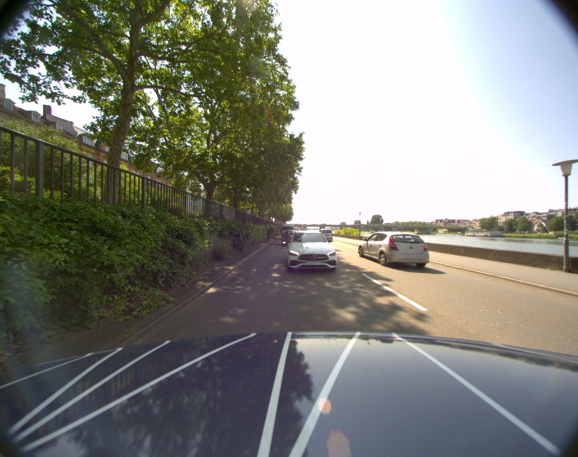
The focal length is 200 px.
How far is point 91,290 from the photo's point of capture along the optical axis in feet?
9.69

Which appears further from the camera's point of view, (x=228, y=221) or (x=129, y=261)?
(x=228, y=221)

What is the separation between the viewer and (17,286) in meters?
2.21

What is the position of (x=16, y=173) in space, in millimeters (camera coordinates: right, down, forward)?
(-3528, -739, 2615)

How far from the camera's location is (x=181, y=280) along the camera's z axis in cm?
523

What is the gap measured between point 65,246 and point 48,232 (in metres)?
0.26

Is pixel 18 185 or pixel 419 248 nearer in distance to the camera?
pixel 18 185

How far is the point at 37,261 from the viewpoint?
2.41 metres

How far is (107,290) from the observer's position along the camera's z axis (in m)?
3.01

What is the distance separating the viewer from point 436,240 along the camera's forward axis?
23.7 ft

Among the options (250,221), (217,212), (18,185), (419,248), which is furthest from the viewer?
(250,221)

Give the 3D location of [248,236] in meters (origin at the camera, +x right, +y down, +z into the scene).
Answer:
(-2.76, 0.37, 13.49)

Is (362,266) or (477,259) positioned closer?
(362,266)

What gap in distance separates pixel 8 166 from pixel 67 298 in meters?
1.76

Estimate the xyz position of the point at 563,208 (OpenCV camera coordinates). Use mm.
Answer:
(9641, -774, 7155)

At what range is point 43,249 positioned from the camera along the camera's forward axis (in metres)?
2.52

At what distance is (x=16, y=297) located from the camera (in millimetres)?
2118

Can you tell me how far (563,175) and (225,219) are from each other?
13.7m

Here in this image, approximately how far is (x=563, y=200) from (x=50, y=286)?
13648 mm

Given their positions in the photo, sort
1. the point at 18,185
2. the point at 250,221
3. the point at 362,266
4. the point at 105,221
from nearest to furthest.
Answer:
the point at 18,185, the point at 105,221, the point at 362,266, the point at 250,221

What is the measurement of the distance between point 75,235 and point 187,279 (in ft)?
9.67

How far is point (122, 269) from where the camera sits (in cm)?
336

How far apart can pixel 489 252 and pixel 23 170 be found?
15376 mm
